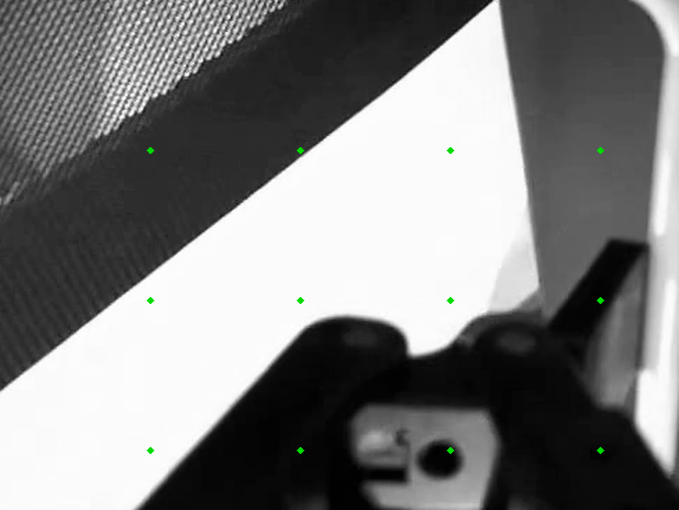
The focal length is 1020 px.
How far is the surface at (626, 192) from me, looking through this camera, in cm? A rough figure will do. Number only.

28

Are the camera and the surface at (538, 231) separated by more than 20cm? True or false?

true

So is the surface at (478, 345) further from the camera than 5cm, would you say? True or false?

true

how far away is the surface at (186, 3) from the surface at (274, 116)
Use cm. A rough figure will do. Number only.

6

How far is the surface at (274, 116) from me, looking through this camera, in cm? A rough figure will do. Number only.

32

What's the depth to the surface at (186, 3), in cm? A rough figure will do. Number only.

35

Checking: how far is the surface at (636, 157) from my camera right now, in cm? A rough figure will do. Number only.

28

